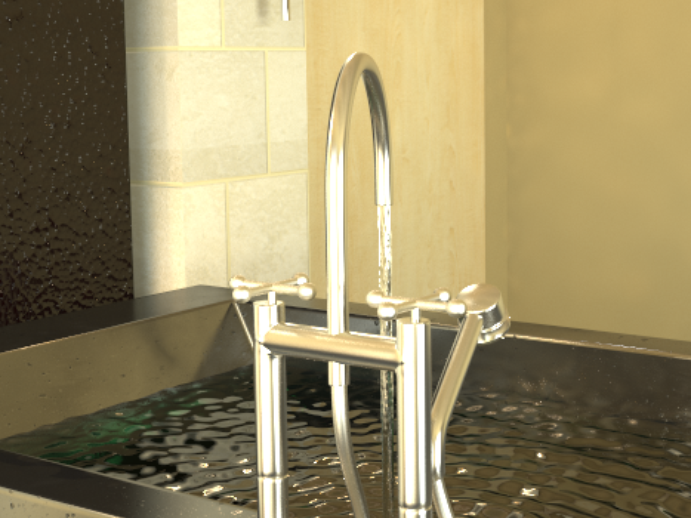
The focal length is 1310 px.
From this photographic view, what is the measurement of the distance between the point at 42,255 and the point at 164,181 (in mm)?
416

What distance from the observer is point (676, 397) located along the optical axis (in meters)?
2.00

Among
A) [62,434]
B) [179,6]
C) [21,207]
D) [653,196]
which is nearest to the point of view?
[62,434]

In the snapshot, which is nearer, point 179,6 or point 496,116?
point 179,6

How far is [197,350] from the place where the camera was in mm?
2404

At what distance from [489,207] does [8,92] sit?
247 centimetres

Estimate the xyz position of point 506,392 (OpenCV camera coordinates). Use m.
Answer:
(0.27, 0.22, 2.18)

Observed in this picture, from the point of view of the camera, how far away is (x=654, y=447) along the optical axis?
6.23ft

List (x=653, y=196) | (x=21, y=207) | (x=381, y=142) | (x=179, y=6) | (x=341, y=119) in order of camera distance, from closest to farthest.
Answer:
(x=341, y=119)
(x=381, y=142)
(x=21, y=207)
(x=179, y=6)
(x=653, y=196)

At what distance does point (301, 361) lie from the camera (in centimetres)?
244

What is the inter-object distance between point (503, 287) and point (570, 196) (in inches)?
17.5

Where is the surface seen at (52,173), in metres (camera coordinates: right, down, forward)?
(-0.60, -0.18, 2.72)

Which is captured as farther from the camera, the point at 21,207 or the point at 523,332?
the point at 21,207

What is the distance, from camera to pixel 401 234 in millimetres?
4315

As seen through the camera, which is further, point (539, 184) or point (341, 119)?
point (539, 184)

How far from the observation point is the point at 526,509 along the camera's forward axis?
1.67 m

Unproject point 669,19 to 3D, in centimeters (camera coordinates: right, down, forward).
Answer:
(111, -82, 440)

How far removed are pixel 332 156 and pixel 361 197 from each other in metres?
2.96

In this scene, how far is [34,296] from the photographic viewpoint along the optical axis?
2713mm

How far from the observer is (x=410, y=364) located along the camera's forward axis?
3.71 ft

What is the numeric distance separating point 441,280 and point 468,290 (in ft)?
10.5

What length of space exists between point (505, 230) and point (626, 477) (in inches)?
124

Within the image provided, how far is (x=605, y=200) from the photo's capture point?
4637 millimetres
